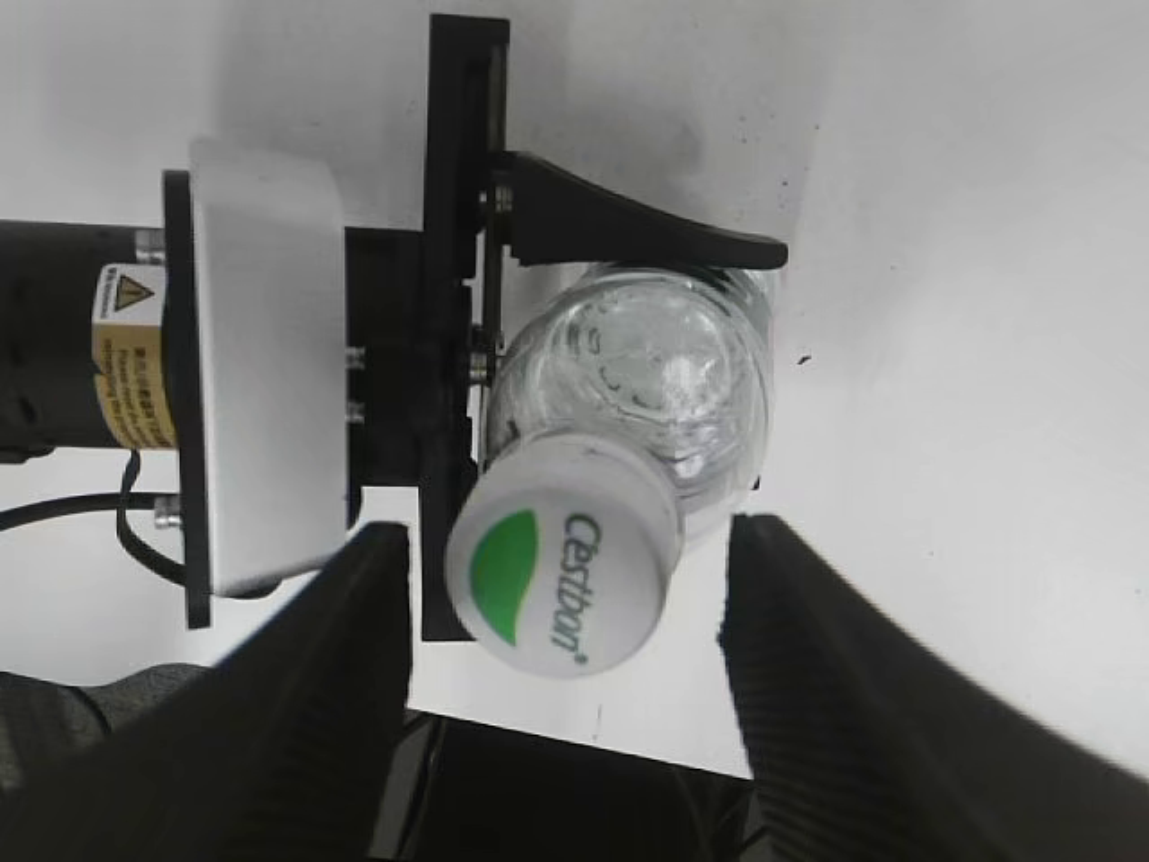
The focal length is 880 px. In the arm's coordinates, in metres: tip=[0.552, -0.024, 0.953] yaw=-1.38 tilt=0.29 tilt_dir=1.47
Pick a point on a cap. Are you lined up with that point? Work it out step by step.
Cap: at (561, 579)
Spot straight below the gripper: (570, 582)
Error right in the picture ≈ -0.001 m
Error up in the picture ≈ 0.001 m
Picture right, in the arm's axes = (cos(yaw), sin(yaw)) = (cos(-1.38), sin(-1.38)) = (0.190, -0.982)
Picture up, in the arm's axes = (-sin(yaw), cos(yaw)) = (0.982, 0.190)
Move = error right × picture right + error up × picture up = -0.001 × (0.190, -0.982) + 0.001 × (0.982, 0.190) = (0.001, 0.001) m
New position = tip + move = (0.552, -0.024) + (0.001, 0.001) = (0.553, -0.023) m
Length of the move = √(0.001² + 0.001²) = 0.001 m
Lined up (within 0.02 m)? 0.001 < 0.02, so yes
